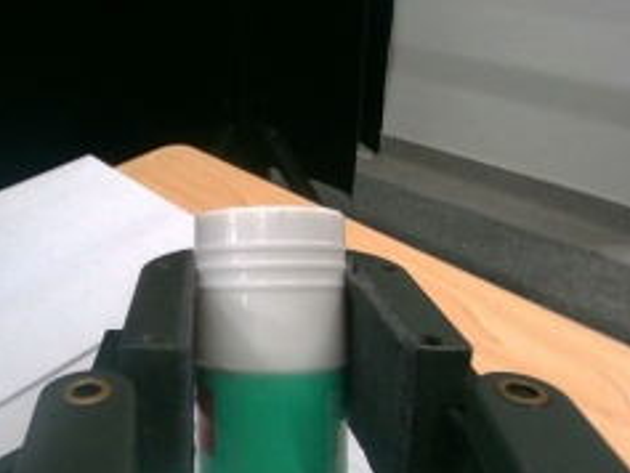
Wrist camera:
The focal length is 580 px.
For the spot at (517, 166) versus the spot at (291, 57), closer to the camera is the spot at (291, 57).
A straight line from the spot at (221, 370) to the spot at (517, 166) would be 67.3 in long.
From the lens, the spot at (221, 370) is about 3.4 in away.
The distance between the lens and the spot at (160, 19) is 41.8 in.
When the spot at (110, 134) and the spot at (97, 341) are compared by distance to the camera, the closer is the spot at (97, 341).
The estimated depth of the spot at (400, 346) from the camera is 3.0 in.
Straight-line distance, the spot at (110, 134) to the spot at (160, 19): 9.2 in.
